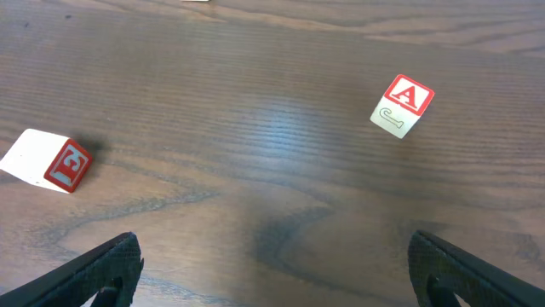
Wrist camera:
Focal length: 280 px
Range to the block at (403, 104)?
Roughly 196 mm.
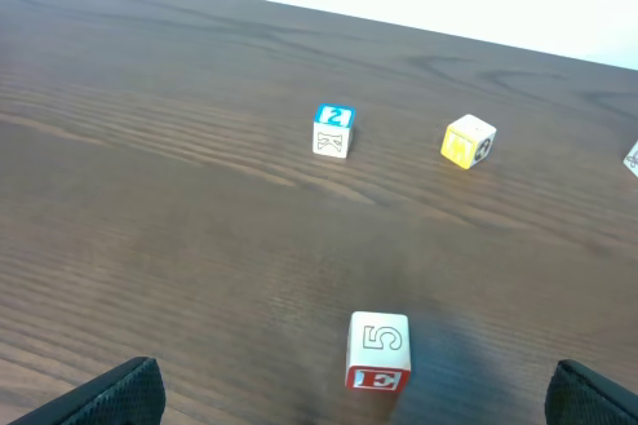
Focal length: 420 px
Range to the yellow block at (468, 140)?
Roughly 340 mm.
